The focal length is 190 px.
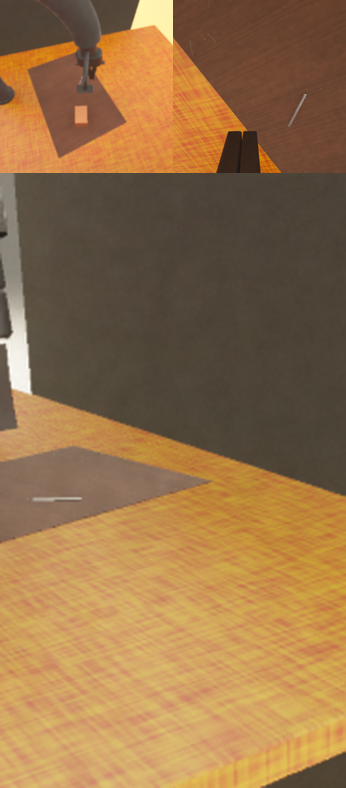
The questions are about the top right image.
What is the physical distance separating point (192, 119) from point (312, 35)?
194 millimetres

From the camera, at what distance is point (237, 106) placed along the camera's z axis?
0.802ft

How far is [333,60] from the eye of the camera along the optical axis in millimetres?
199

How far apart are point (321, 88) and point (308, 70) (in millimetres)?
29

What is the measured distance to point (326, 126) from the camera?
0.821ft

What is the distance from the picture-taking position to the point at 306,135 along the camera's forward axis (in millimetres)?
263

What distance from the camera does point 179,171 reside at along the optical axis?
34.5 cm

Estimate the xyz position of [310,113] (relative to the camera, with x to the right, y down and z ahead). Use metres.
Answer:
(0.065, 0.034, 0.240)

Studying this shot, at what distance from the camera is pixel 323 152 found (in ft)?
0.92

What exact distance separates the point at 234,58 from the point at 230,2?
0.187ft

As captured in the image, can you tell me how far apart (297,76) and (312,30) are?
0.172 ft

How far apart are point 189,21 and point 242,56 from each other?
6.4 cm

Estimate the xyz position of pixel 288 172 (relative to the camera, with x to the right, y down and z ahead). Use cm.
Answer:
(4.9, 14.3, 31.4)

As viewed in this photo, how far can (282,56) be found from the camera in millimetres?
201

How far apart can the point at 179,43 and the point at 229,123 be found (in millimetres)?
126

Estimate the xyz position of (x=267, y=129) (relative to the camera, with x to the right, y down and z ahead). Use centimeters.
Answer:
(1.2, 5.9, 26.3)

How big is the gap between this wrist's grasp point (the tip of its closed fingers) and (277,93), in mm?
108

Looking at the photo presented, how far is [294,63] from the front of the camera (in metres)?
0.20

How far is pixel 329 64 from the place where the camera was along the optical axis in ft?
0.66
